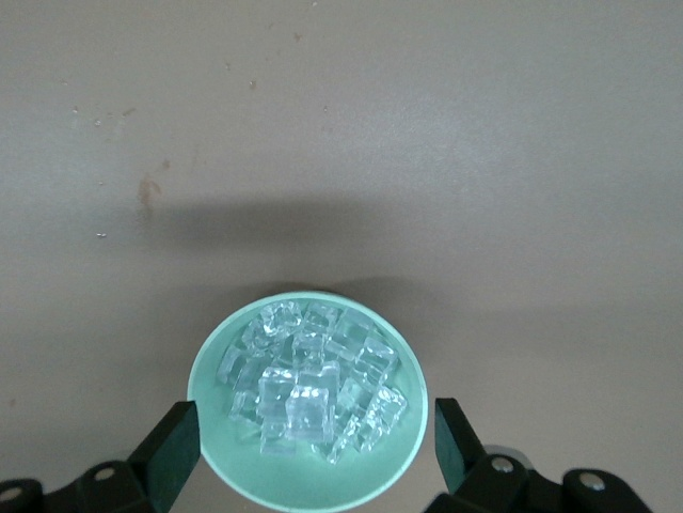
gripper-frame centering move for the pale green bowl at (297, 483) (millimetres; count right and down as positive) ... [-17, 90]
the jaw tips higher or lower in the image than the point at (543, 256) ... lower
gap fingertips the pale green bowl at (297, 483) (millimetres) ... 122
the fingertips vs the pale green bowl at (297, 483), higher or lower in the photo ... higher
